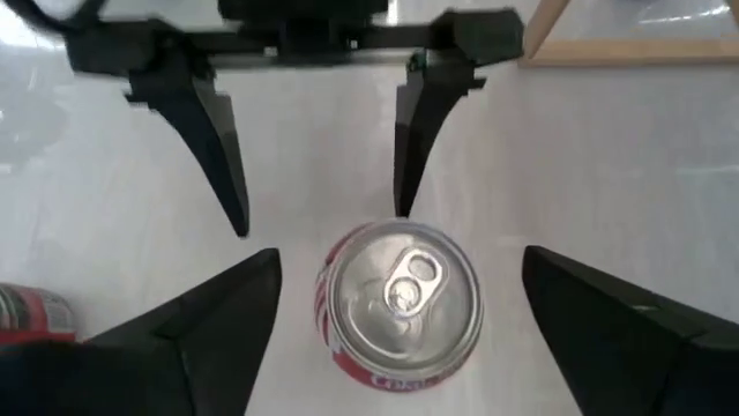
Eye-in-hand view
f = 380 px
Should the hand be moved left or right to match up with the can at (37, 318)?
Left
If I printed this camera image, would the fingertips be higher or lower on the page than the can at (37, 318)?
Higher
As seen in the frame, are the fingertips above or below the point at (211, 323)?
Above
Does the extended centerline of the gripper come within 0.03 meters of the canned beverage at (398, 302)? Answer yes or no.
Yes
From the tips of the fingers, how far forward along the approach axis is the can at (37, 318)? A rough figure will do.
Around 6 centimeters
